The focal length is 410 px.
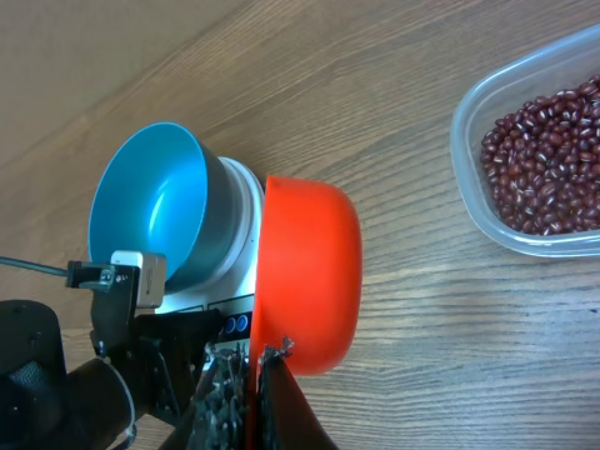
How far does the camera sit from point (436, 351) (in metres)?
0.31

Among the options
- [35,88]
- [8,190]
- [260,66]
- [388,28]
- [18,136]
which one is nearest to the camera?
[388,28]

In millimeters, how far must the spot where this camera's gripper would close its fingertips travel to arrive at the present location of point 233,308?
294

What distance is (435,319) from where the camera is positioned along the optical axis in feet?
1.02

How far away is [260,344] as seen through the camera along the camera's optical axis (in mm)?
96

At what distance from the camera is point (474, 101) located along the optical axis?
0.26 meters

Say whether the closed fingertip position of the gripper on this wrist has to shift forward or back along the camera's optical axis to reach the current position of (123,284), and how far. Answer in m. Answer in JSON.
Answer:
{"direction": "forward", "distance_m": 0.188}

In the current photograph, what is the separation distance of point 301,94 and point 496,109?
8.09 inches

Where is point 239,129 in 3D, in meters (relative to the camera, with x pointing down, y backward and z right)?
(-0.109, -0.460, -0.070)

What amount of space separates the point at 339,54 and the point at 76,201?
1.500 ft

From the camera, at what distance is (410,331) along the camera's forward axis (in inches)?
12.50

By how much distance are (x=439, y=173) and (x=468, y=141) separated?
73 mm

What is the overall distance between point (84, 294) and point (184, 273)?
308 mm

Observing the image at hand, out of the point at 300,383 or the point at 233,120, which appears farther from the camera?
the point at 233,120

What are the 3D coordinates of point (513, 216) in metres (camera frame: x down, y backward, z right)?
(-0.005, -0.266, 0.131)

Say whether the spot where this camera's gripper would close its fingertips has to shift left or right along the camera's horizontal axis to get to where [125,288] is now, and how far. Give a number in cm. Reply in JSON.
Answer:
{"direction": "left", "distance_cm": 11.6}

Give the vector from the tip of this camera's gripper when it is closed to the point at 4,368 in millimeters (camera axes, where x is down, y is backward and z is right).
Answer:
(34, -86, -132)

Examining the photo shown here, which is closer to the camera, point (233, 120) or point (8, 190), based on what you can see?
point (233, 120)

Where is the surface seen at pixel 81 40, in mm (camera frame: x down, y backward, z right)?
(-253, -526, -299)

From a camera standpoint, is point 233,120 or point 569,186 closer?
point 569,186

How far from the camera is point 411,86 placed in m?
0.36

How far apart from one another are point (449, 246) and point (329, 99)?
185 mm

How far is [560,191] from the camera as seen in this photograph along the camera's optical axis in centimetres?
25.5

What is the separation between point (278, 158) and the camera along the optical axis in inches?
16.61

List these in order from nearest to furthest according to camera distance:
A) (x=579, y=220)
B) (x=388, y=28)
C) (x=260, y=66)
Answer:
(x=579, y=220) → (x=388, y=28) → (x=260, y=66)

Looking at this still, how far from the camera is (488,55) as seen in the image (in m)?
0.34

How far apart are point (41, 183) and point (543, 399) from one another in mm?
769
